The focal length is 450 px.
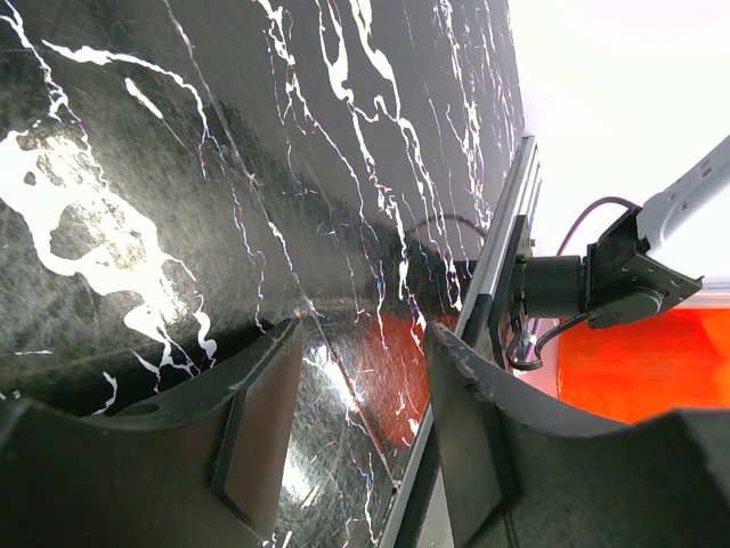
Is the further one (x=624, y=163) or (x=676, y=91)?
(x=624, y=163)

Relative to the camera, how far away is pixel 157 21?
0.368ft

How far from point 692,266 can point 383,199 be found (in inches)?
10.87

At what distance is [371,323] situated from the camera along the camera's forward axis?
8.09 inches

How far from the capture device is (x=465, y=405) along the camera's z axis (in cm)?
9.4

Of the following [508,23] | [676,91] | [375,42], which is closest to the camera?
[375,42]

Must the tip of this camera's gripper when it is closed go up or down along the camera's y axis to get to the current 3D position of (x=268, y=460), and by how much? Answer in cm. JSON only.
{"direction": "down", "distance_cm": 2.6}

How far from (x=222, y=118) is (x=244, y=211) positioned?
0.091ft

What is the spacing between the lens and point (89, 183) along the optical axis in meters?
0.096

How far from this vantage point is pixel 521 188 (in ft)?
1.729

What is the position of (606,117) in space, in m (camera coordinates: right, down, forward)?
(0.332, -0.223, 0.611)

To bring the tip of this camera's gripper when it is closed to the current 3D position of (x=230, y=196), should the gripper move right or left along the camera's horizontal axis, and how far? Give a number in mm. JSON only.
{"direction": "left", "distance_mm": 39}

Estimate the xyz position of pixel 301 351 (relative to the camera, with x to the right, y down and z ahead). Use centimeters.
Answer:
(-2.3, 2.6, 15.8)

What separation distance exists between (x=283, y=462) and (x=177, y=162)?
0.089m

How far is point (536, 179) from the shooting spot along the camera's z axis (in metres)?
0.649

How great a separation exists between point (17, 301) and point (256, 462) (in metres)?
0.057

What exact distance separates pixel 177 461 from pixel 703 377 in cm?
82.2

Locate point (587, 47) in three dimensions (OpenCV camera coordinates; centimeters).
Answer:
(28.3, -29.5, 56.2)

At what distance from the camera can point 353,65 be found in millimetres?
198

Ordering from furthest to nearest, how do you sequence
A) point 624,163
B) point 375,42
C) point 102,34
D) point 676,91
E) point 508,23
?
1. point 624,163
2. point 676,91
3. point 508,23
4. point 375,42
5. point 102,34

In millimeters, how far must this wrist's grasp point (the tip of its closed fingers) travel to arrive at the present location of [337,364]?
35

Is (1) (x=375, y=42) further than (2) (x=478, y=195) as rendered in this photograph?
No

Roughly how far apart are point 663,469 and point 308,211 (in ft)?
0.468

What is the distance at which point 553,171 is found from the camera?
0.687 metres

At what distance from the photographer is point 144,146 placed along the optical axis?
0.354ft

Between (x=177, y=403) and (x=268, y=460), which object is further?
(x=268, y=460)

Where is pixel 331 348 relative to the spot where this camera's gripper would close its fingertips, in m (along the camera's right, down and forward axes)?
(-0.012, 0.009, 0.027)
